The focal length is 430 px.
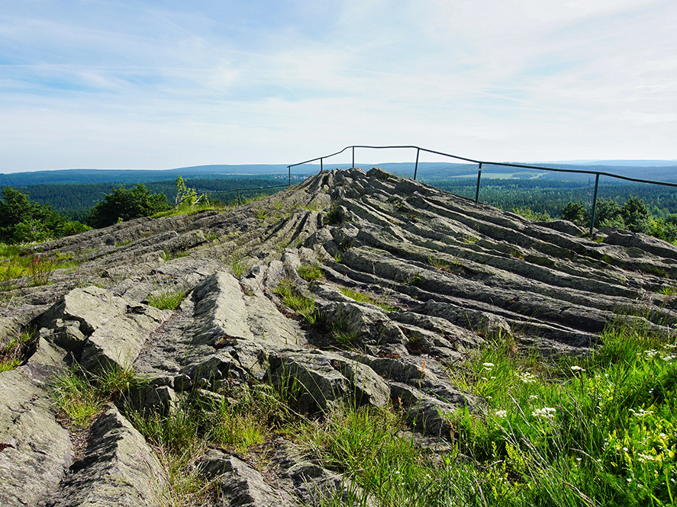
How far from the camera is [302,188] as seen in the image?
1831 centimetres

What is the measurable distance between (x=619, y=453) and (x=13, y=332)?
5467mm

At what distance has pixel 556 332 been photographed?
6496 millimetres

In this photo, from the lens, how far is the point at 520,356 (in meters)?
5.85

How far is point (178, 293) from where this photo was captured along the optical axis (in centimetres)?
640

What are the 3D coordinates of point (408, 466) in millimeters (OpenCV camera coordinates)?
(498, 1536, 3121)

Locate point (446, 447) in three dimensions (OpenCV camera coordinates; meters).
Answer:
(0.87, 1.59, 3.55)

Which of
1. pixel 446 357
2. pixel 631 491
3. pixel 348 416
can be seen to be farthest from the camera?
pixel 446 357

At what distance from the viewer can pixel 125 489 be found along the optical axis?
104 inches

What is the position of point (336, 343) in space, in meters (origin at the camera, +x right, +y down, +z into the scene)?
(-0.04, 1.21, 5.76)

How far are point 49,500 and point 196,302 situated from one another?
12.4 feet

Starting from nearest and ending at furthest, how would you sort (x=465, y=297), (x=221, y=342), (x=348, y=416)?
1. (x=348, y=416)
2. (x=221, y=342)
3. (x=465, y=297)

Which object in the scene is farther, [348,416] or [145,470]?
[348,416]

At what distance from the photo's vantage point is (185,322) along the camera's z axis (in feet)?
17.7

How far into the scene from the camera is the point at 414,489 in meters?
2.79

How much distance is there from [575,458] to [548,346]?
329 cm

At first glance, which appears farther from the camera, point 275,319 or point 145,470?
point 275,319

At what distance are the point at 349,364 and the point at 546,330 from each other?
3.63 meters

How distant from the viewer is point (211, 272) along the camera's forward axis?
26.3 ft

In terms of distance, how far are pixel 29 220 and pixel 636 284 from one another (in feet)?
223

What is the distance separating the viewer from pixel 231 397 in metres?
4.00

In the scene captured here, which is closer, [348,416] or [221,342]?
[348,416]

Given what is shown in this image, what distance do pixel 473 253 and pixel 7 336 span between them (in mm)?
8193
